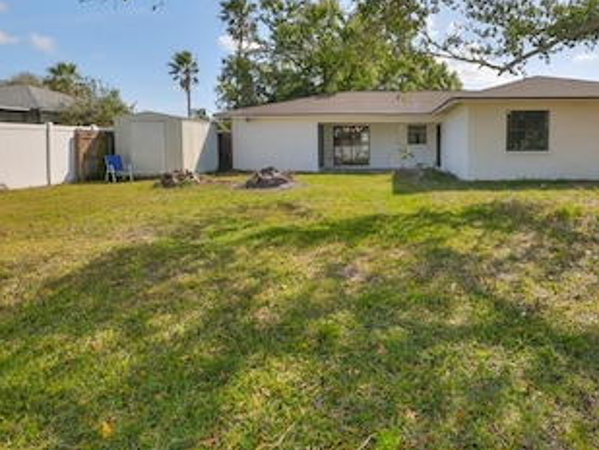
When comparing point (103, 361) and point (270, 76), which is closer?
point (103, 361)

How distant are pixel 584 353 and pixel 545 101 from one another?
9.65 m

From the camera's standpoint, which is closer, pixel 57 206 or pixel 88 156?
pixel 57 206

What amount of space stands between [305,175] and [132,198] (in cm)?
609

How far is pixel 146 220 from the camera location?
26.6 ft

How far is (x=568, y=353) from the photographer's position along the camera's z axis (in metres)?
2.93

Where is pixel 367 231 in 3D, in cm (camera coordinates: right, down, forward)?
(106, 5, 660)

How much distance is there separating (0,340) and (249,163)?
14.3 meters

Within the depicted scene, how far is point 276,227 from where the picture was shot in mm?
7155

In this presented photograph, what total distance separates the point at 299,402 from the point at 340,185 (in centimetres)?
979

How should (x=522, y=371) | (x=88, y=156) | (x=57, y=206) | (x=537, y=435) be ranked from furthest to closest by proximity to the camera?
(x=88, y=156), (x=57, y=206), (x=522, y=371), (x=537, y=435)

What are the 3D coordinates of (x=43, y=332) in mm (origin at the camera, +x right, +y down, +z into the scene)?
(-1856, 749, 3879)

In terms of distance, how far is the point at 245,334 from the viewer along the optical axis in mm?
3611

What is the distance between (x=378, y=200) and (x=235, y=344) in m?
6.34

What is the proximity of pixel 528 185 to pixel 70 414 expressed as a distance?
10594 mm

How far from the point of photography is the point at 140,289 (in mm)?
4682

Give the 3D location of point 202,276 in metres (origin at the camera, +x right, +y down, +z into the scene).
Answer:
(-0.94, 0.48, 5.00)

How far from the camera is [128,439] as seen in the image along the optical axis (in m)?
2.59

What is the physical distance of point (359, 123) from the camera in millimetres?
16645

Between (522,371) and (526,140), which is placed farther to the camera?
(526,140)

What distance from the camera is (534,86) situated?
1088 centimetres

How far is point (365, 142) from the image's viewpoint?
1725 centimetres

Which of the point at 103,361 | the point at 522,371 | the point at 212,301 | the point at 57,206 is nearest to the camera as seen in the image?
the point at 522,371
